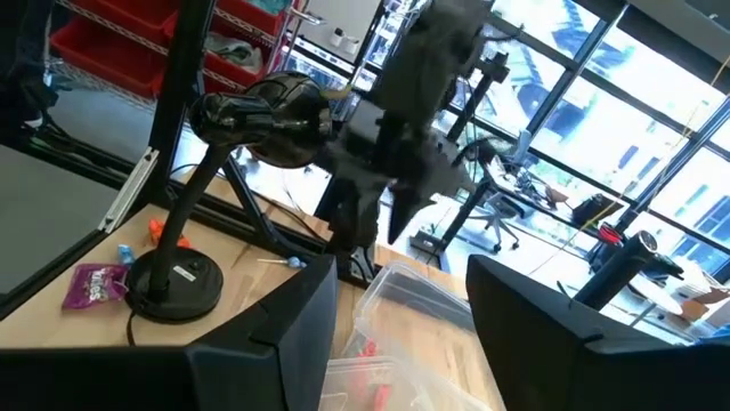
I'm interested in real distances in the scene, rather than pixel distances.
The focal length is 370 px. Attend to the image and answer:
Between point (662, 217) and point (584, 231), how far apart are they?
2.517 metres

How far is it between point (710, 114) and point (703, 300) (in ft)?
6.610

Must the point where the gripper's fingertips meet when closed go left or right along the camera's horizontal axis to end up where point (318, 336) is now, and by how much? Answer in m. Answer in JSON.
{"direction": "left", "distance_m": 0.023}

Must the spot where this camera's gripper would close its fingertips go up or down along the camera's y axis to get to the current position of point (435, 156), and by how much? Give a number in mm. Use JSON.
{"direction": "up", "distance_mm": 66}

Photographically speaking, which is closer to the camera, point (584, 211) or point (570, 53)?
point (584, 211)

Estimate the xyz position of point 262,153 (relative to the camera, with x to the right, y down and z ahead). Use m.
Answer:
(-0.131, -0.062, 0.442)

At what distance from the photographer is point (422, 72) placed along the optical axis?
311 millimetres

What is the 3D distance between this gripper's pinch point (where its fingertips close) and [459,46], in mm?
266

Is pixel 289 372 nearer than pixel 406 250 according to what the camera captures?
Yes

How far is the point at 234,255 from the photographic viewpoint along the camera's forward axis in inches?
25.64

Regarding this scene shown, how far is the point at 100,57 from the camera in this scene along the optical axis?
2099 mm

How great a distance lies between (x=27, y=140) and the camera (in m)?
0.626

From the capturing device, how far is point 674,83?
11.566ft

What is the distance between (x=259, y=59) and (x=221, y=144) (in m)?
2.026

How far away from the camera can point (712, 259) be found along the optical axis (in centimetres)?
436.1

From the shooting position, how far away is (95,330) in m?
0.440

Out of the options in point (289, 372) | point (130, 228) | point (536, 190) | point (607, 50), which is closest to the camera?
point (289, 372)

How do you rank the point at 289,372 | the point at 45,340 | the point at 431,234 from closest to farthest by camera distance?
1. the point at 289,372
2. the point at 45,340
3. the point at 431,234

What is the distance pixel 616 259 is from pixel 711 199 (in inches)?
127.59

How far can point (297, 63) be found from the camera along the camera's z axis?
9.545 ft

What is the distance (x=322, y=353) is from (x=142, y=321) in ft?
1.634

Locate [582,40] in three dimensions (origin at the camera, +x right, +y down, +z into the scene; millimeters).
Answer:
(1958, -1540, 3420)

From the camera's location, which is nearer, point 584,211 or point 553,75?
point 584,211

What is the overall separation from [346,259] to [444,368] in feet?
0.883

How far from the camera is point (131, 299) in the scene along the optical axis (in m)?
0.489

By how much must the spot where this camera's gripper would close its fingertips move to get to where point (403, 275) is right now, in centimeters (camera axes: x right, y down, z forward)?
(5.5, 13.0, 67.6)

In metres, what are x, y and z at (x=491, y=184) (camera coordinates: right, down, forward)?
(0.780, -0.140, 2.429)
